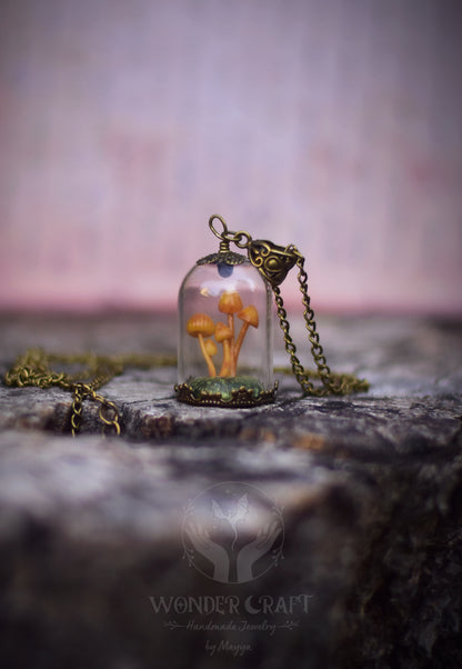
Out of the point at (118,491) and the miniature mushroom at (202,331), the one further from the camera is the miniature mushroom at (202,331).
From the lens, the green moss base is about 0.128 meters away.
Depth-wise, the point at (243,301) exceeds the point at (437,442) by 0.028 meters.
Comparing how far the point at (349,566) and the glass dome pendant at (243,326) are from the camera, the nearer is the point at (349,566).
